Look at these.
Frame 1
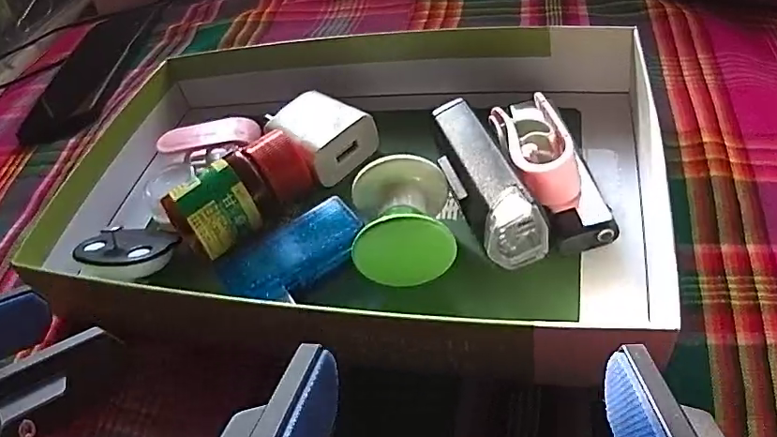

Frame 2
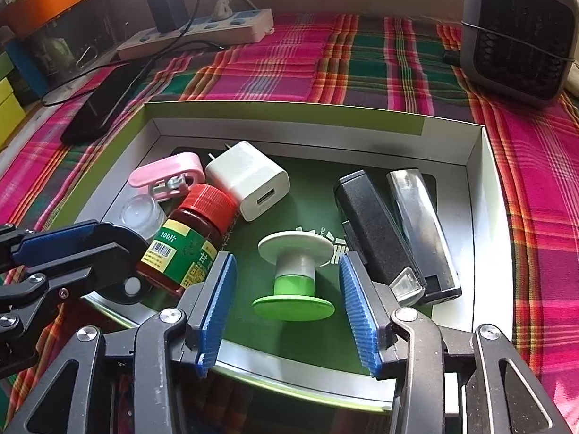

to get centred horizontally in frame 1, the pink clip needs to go left.
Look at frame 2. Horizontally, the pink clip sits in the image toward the left.
